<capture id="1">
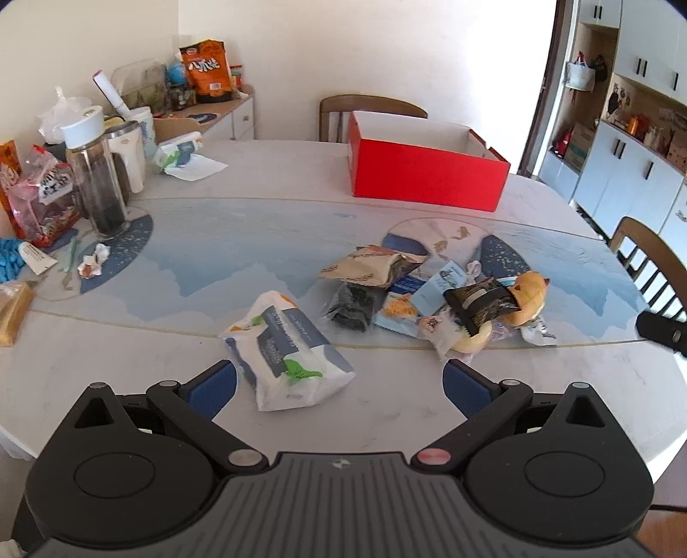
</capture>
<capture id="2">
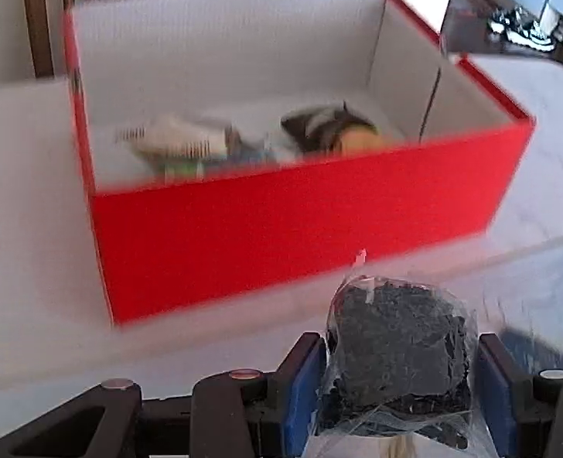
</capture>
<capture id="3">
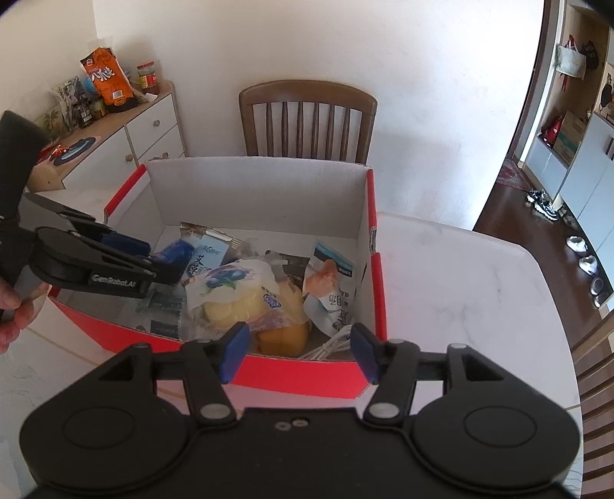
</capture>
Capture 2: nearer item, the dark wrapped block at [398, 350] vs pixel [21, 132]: dark wrapped block at [398, 350]
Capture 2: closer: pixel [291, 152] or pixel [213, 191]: pixel [213, 191]
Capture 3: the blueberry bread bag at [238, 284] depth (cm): 21.0
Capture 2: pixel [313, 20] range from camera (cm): 47.2
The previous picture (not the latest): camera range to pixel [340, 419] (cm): 13.5
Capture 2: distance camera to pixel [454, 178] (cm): 35.1
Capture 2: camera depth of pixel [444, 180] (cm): 34.9
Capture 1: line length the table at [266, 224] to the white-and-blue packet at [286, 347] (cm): 26.1
